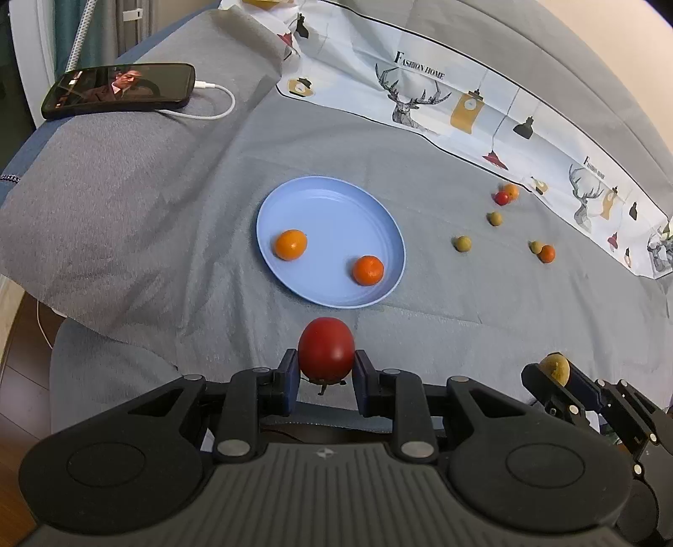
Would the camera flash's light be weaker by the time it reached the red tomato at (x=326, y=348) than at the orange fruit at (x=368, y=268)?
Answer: no
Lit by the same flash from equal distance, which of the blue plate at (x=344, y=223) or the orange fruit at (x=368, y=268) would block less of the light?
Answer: the orange fruit
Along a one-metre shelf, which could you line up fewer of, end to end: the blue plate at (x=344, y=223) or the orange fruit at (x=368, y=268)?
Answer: the blue plate
